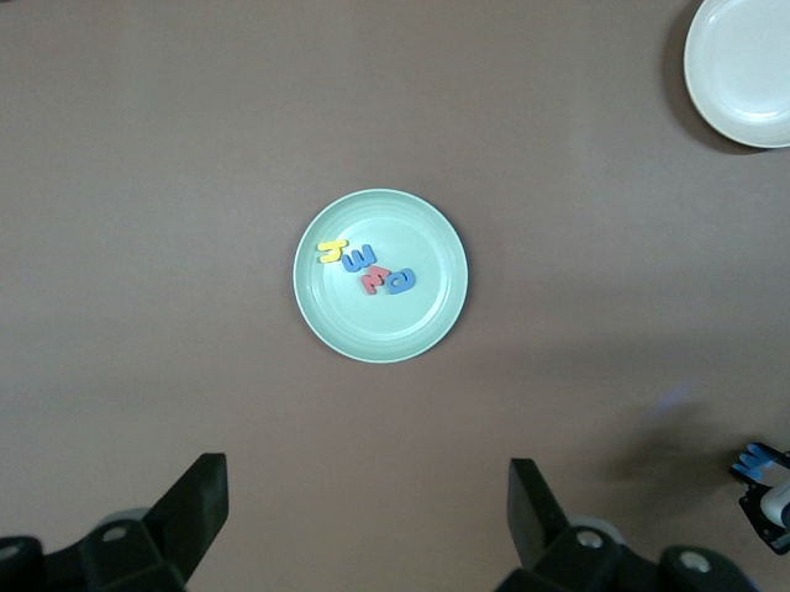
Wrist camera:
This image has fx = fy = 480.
How far ahead of your fingertips is the plate near x=390, y=323, counting only the way the gripper faces (millimetres)? Roughly is fine. roughly 409 mm
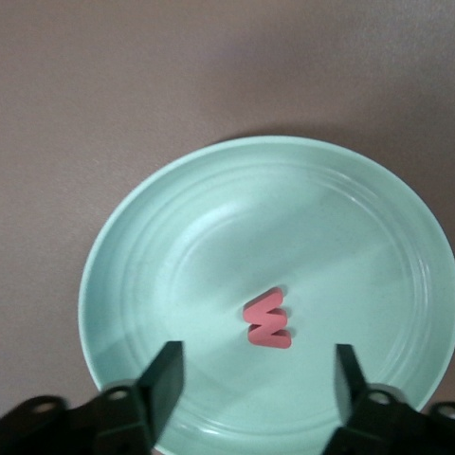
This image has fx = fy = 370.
How far ahead of your fingertips is the plate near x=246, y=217, counting only the way the gripper faces (millimetres)? Roughly is fine. roughly 40 mm
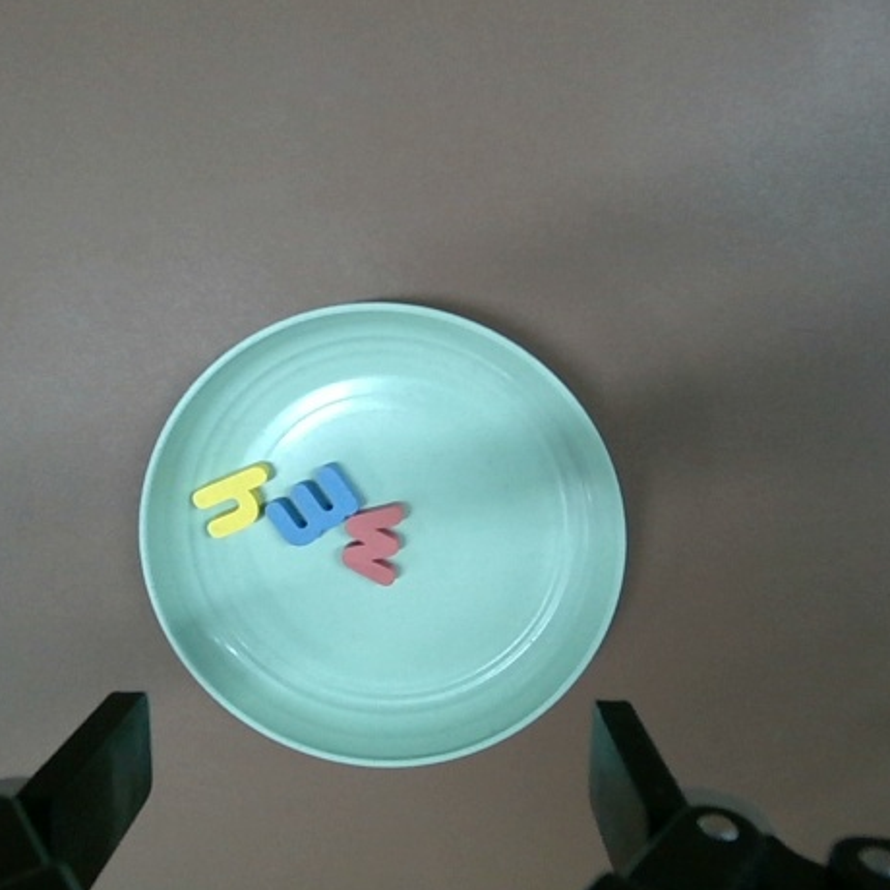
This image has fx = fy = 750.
How far ahead of your fingertips is the plate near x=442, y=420, counting only the way the gripper faces (millimetres)? Roughly is fine. roughly 158 mm
